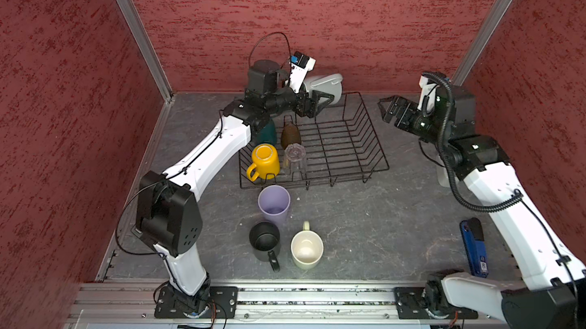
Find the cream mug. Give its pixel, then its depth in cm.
(307, 247), 82.7 cm
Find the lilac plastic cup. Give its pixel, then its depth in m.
(274, 200), 0.832 m
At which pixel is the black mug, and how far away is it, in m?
(264, 238), 0.842 m
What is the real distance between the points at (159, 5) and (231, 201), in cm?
68.4
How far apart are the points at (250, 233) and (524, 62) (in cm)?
93.8
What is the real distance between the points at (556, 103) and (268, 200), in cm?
80.5
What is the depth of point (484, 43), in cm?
105.9
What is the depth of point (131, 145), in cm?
101.3
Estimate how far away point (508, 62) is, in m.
0.951
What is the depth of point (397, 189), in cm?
96.8
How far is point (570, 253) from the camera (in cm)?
41.0
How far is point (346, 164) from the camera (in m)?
1.022
